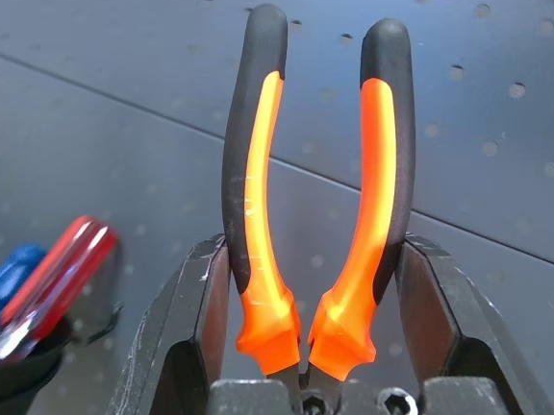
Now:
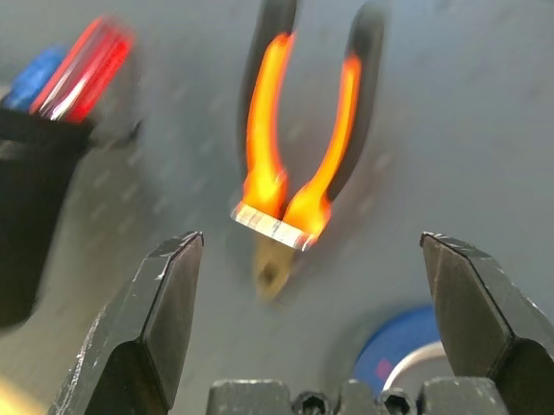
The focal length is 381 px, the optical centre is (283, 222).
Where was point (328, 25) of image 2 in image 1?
[323, 243]
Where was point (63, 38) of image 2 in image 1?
[50, 210]
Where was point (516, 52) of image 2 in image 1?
[512, 299]
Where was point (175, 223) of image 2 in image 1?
out of view
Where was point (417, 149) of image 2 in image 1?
[414, 377]
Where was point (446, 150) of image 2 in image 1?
hidden
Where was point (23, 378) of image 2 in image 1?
out of view
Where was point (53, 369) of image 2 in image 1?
out of view
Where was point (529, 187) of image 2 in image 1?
out of view
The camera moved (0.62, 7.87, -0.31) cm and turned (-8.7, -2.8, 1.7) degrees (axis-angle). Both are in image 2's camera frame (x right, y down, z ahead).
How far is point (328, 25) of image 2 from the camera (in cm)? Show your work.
Match in image 1: (323, 243)
Lens distortion: small
Without the rotation = (323, 243) rotated by (8.7, 2.8, -1.7) degrees = (342, 183)
Disparity in y = 183 - 25 = 158 px
Pixels from centre = 183 - 222 = -39 px
Depth = (focal length * move down - pixels from centre * move ahead) / disparity = (381 * 7.87 - (-39) * (-0.31)) / 158 = (2998.47 - 12.09) / 158 = 2986.38 / 158 = 18.9 cm
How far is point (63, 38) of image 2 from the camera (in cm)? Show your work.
Match in image 1: (50, 210)
Lens distortion: small
Without the rotation = (50, 210) rotated by (8.7, 2.8, -1.7) degrees = (71, 159)
Disparity in y = 159 - 38 = 121 px
Pixels from centre = 159 - 222 = -63 px
Depth = (focal length * move down - pixels from centre * move ahead) / disparity = (381 * 7.87 - (-63) * (-0.31)) / 121 = (2998.47 - 19.53) / 121 = 2978.94 / 121 = 24.6 cm
